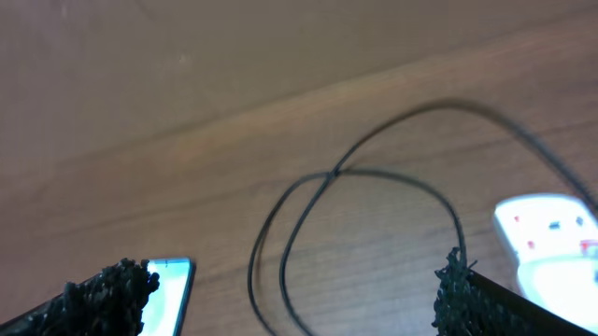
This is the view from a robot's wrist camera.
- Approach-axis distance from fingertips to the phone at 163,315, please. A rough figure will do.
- about 6 inches
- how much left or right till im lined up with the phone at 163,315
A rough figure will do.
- left 6 inches
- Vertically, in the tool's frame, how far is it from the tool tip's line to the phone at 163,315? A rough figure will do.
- down 8 inches
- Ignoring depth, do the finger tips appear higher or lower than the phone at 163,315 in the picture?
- higher
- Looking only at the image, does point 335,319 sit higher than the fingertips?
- no
